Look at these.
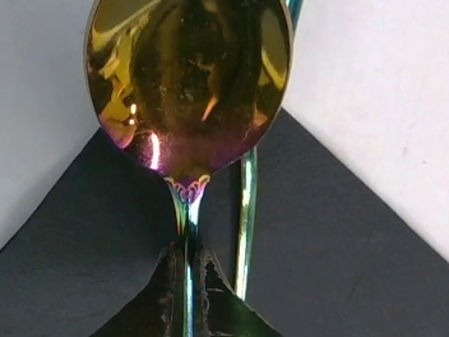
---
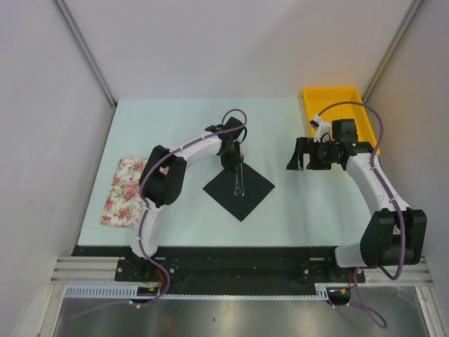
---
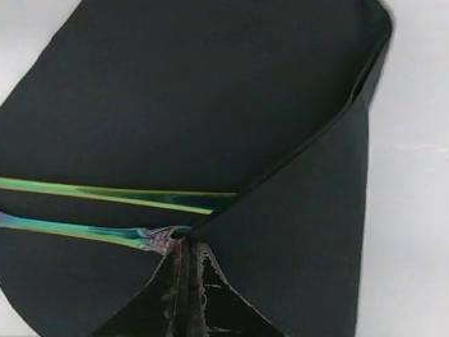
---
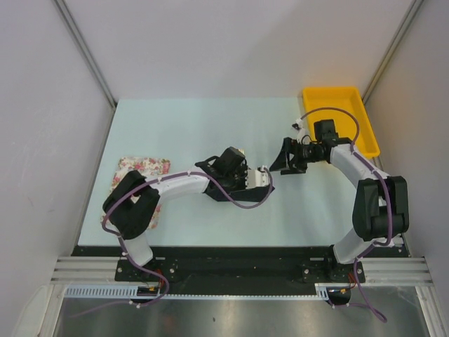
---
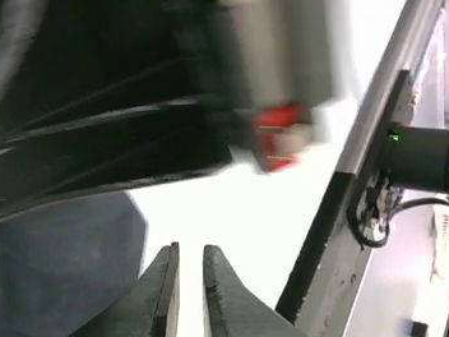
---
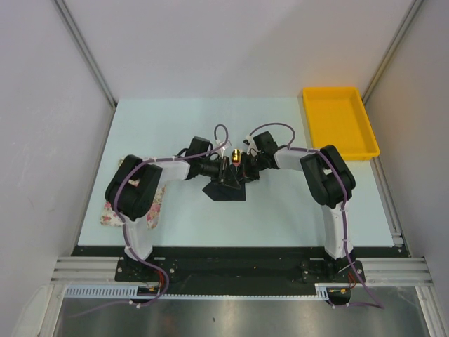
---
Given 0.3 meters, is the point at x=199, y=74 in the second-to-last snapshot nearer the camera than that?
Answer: yes
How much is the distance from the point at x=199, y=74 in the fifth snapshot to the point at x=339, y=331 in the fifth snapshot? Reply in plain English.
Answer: About 0.418 meters.
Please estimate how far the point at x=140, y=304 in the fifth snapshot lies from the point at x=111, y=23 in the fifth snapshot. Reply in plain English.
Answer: Best guess: 0.060 meters.
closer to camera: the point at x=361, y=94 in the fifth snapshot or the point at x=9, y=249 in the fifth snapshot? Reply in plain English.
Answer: The point at x=9, y=249 in the fifth snapshot is closest.
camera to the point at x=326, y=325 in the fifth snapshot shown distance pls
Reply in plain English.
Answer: Approximately 0.439 meters.
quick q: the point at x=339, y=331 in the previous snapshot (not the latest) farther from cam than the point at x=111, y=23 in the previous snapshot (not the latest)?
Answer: yes
